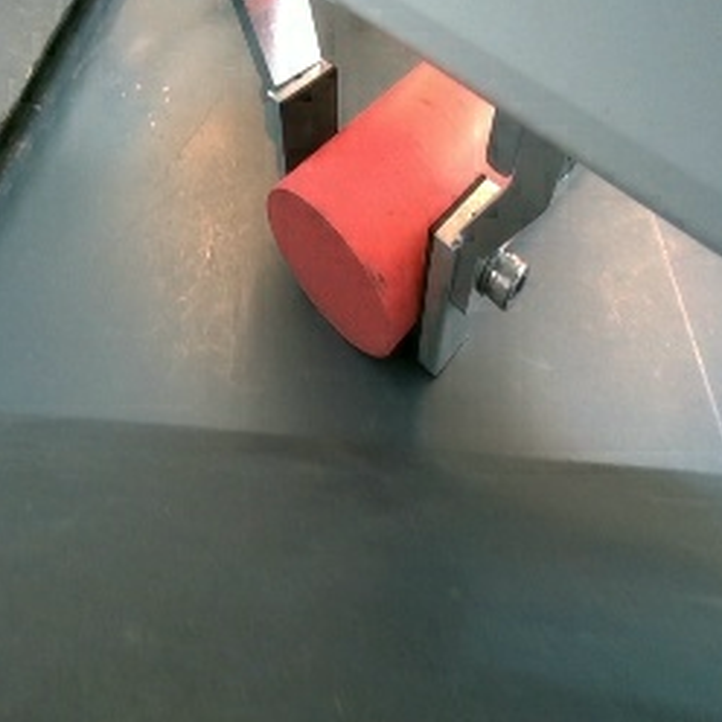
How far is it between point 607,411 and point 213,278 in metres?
0.127

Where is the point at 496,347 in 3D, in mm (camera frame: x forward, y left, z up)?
(141, -42, 3)

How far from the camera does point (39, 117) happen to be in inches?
7.63

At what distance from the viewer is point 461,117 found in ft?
0.477

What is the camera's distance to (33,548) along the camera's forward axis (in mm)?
72

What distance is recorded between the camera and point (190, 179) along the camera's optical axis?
175mm

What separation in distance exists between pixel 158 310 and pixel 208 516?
86 millimetres

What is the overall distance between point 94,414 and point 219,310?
44 millimetres

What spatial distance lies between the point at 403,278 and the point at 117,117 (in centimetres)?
14.7

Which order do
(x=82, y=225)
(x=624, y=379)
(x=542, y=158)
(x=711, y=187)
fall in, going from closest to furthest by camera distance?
(x=711, y=187) < (x=542, y=158) < (x=624, y=379) < (x=82, y=225)

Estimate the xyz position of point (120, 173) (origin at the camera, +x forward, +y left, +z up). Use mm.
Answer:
(178, 96, 56)

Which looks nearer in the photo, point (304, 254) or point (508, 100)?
point (508, 100)

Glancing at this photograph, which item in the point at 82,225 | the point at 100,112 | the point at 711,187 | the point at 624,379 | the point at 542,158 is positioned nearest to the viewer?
the point at 711,187

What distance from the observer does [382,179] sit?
132 millimetres

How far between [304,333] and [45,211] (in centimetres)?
11.3

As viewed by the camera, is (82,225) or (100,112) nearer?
(82,225)

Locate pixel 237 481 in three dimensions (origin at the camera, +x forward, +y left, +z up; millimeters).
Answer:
(87, 24, -17)

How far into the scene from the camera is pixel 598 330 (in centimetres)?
14.3

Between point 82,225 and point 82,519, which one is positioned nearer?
point 82,519

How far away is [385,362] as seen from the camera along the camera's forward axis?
0.139m

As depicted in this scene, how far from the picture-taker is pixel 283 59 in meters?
0.141

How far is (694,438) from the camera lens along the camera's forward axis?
127 mm
